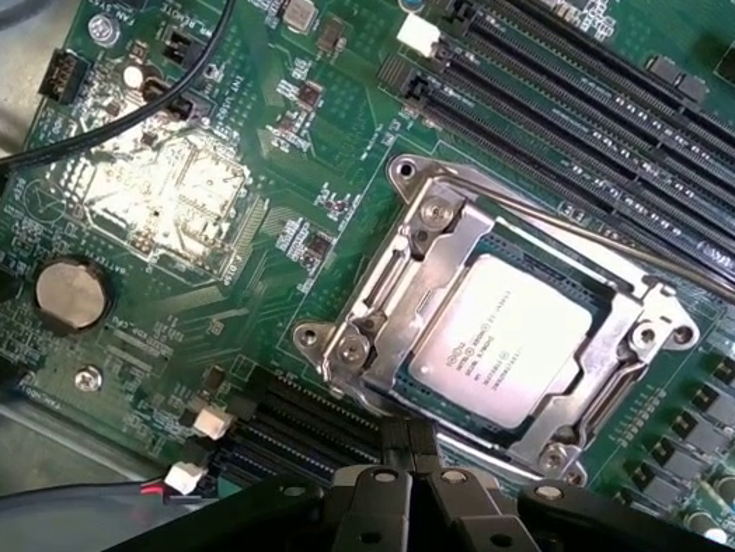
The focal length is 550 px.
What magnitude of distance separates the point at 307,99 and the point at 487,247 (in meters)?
0.063

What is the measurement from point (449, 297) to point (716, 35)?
9.6 centimetres

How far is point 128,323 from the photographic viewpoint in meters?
0.164

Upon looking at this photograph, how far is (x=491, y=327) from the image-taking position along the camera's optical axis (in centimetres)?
15.3

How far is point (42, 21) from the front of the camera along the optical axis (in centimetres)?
15.5

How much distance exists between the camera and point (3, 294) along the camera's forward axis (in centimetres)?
15.5

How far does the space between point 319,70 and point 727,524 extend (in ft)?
0.616

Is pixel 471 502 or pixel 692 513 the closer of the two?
pixel 471 502

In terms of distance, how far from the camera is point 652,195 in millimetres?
148

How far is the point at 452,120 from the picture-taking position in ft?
0.472

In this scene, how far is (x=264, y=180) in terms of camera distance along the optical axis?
15.3 cm

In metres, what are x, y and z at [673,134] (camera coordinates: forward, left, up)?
(0.145, -0.081, 0.038)

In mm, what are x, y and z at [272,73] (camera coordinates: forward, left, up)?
(145, 25, 54)

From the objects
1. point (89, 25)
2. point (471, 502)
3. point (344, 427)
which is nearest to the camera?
point (471, 502)

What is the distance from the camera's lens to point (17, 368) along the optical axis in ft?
0.554

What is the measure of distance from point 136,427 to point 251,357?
4.5 cm

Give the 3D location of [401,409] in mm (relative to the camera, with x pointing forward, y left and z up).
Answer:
(167, -10, -40)

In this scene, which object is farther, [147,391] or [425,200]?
[147,391]

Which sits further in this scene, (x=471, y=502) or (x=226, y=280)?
(x=226, y=280)

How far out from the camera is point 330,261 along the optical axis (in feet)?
0.518

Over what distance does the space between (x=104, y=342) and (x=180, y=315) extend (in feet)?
0.084

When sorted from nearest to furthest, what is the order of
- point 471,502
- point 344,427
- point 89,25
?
1. point 471,502
2. point 89,25
3. point 344,427

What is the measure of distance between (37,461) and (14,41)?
12.4cm
